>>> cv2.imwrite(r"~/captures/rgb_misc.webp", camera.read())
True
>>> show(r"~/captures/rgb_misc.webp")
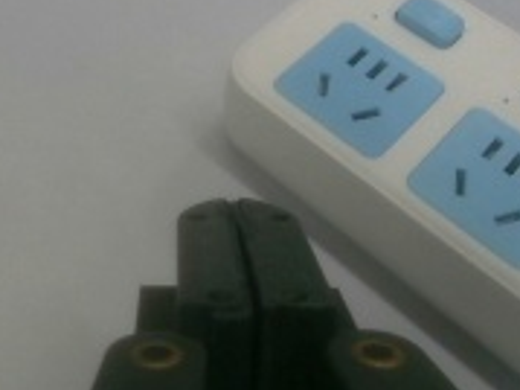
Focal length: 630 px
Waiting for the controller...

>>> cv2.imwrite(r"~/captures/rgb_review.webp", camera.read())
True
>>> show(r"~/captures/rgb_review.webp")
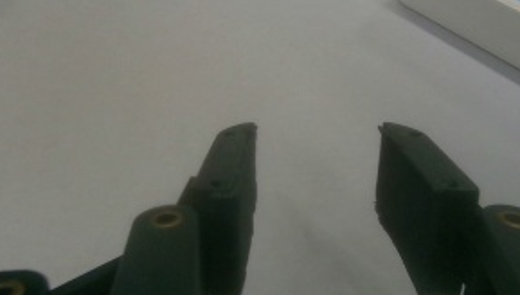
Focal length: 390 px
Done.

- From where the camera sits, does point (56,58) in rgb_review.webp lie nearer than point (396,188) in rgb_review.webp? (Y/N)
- N.
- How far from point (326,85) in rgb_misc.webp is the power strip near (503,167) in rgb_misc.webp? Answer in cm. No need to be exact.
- Looks like 5 centimetres.
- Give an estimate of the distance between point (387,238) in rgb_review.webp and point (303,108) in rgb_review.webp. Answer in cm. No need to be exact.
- I get 7 centimetres.
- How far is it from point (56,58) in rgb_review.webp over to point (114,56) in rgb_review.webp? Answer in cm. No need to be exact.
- roughly 3 centimetres
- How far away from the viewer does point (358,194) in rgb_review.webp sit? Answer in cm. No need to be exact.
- Close to 15 centimetres.
